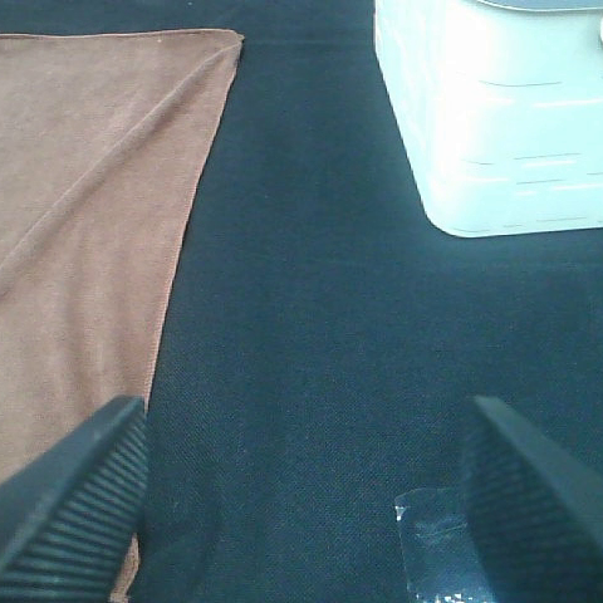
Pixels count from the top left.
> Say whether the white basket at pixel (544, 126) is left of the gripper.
No.
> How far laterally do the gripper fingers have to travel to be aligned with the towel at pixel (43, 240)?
Left by 7.7 in.
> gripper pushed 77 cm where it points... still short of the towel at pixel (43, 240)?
No.
